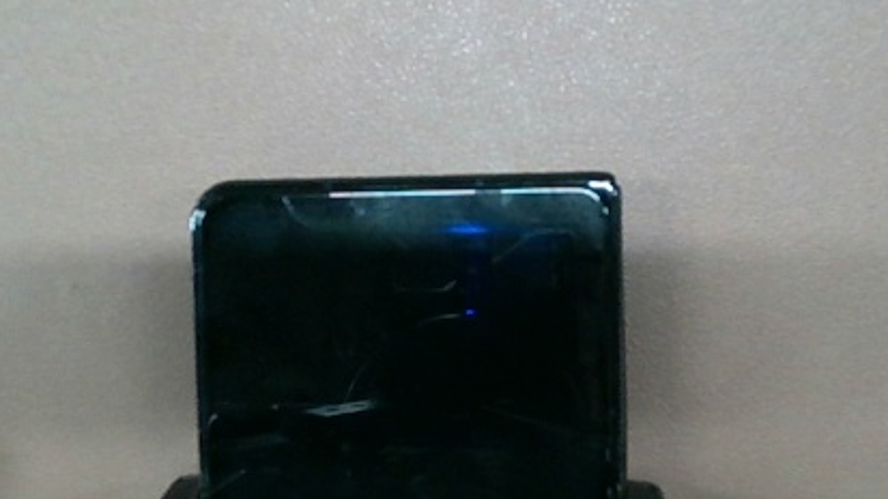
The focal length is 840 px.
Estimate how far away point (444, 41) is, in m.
0.145
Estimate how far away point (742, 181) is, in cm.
14.5
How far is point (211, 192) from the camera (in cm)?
13.6
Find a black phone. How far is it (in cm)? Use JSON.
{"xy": [411, 362], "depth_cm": 13.4}
